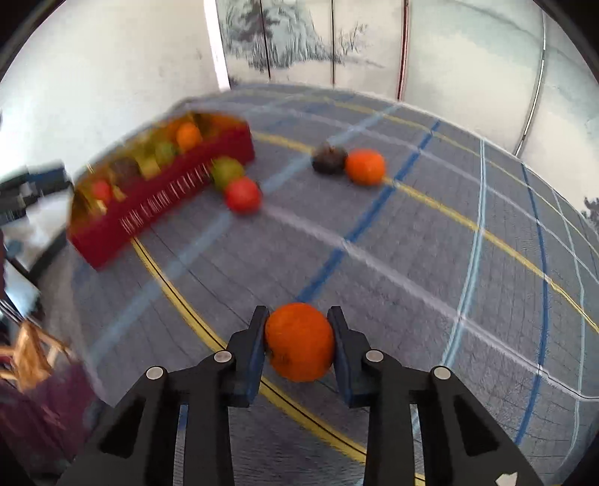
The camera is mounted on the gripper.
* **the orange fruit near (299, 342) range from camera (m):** 0.089
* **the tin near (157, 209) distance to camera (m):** 0.197
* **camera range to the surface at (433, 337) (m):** 0.124
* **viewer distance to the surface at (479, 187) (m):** 0.218
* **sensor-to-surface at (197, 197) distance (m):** 0.222
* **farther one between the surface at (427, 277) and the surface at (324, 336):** surface at (427, 277)
